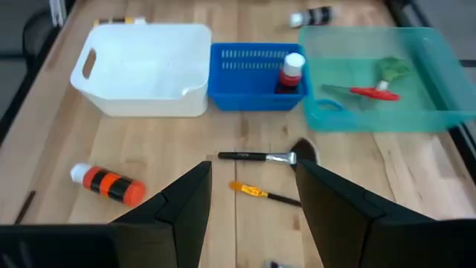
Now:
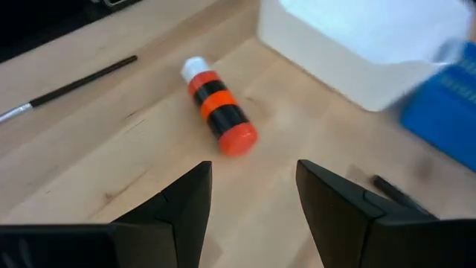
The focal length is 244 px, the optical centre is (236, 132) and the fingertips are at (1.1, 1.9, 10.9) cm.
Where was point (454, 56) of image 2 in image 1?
[207, 76]
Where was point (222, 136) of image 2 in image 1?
[124, 200]
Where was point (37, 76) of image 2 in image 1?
out of view
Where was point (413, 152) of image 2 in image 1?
[235, 122]
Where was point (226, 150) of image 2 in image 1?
[132, 205]
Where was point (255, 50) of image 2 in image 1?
[110, 125]
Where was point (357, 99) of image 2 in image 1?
[188, 114]
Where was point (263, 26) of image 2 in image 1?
[103, 110]
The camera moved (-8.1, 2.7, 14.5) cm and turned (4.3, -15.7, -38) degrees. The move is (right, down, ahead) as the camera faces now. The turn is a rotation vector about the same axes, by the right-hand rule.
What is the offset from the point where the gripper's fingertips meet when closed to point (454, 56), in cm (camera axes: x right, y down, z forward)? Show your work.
In image 1: (207, 76)
Lens distortion: small
With the camera's turn undone = (207, 76) rotated by (-4.3, 15.7, 38) degrees = (305, 108)
Parallax in x = 305 - 454 = -149 px
Pixels from centre = 305 - 236 = 69 px
Depth = (focal length * move right - pixels from centre * move ahead) / parallax = (244 * (-8.1) - 69 * 14.5) / (-149) = (-1976.4 - 1000.5) / (-149) = -2976.9 / (-149) = 20.0 cm
Right of the camera ≈ 18.1 cm
Down from the camera ≈ -6.3 cm
Offset = (right, down, depth) - fingertips = (18.1, -6.3, 20.0) - (1.1, 1.9, 10.9) = (17.0, -8.2, 9.1) cm
Would the fingertips close on that exact spot? no
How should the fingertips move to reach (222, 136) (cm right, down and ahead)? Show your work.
In image 1: (124, 200)
Lens distortion: small
With the camera's turn undone = (124, 200) rotated by (-4.3, 15.7, 38) degrees = (171, 155)
Parallax in x = 171 - 222 = -51 px
Pixels from centre = 171 - 236 = -65 px
Depth = (focal length * move right - pixels from centre * move ahead) / parallax = (244 * (-8.1) - (-65) * 14.5) / (-51) = (-1976.4 - (-942.5)) / (-51) = -1033.9 / (-51) = 20.3 cm
Right of the camera = (x - centre x) * depth / focal length = (222 - 236) * 20.3 / 244 = -1.2 cm
Down from the camera = (y - centre y) * depth / focal length = (136 - 132) * 20.3 / 244 = 0.3 cm
Offset = (right, down, depth) - fingertips = (-1.2, 0.3, 20.3) - (1.1, 1.9, 10.9) = (-2.3, -1.6, 9.4) cm
Would the fingertips close on that exact spot? no
